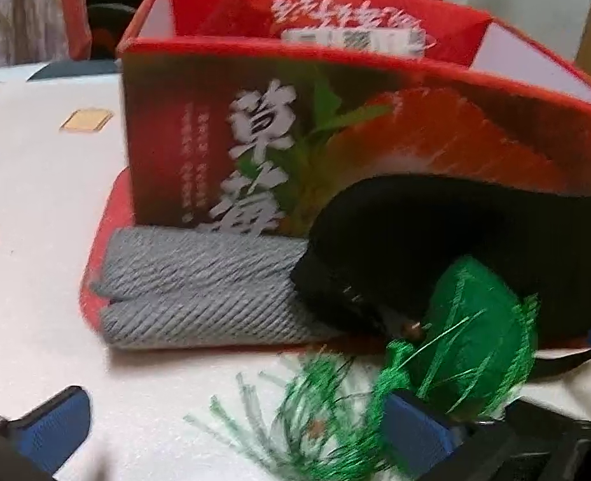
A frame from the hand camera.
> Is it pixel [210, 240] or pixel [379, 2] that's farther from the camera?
pixel [379, 2]
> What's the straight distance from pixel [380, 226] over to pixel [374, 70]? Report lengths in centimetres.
6.7
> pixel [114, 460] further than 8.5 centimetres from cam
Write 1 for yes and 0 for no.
1
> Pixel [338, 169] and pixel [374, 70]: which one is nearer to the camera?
pixel [374, 70]
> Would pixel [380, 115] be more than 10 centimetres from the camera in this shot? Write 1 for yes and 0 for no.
1
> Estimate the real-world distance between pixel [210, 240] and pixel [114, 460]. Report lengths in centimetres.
10.9
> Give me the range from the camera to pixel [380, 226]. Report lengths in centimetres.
19.1
